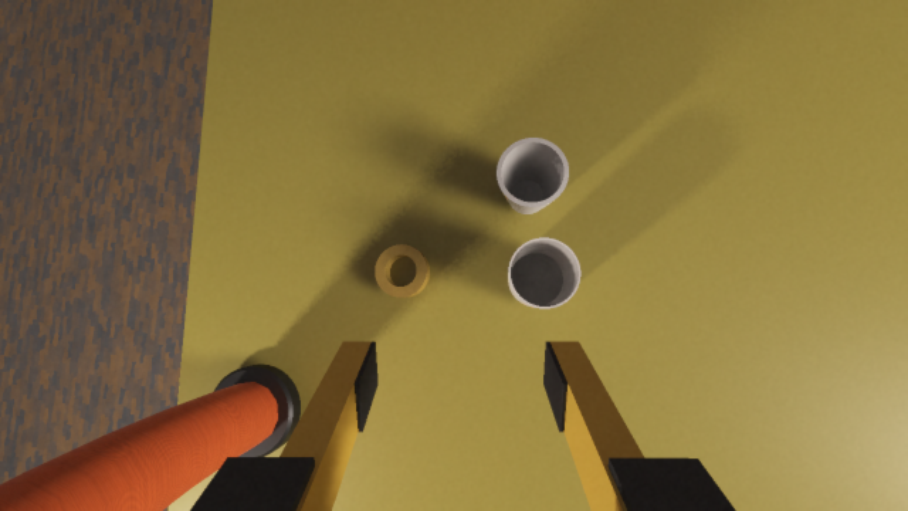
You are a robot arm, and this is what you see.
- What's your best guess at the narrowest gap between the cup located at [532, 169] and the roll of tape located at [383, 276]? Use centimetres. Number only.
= 9.9
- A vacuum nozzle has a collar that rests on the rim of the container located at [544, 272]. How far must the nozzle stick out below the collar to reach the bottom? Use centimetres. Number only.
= 8.3
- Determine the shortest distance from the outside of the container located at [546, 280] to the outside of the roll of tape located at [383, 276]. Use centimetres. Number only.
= 7.9
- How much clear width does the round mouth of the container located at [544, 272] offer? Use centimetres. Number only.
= 5.4
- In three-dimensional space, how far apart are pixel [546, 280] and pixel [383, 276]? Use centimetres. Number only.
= 16.2
